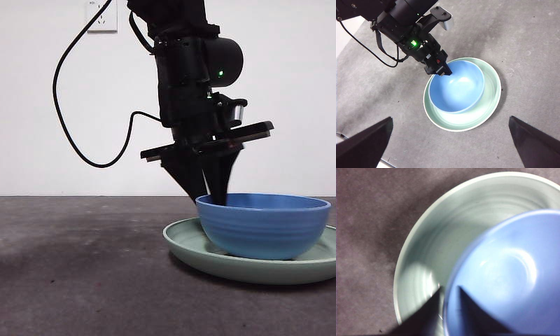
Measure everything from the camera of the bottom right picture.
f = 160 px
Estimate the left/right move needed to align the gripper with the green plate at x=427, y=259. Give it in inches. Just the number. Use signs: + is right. -1.0
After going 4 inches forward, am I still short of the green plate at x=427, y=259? No.
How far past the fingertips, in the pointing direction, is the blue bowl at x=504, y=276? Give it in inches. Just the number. 2.1
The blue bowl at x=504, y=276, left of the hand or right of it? right
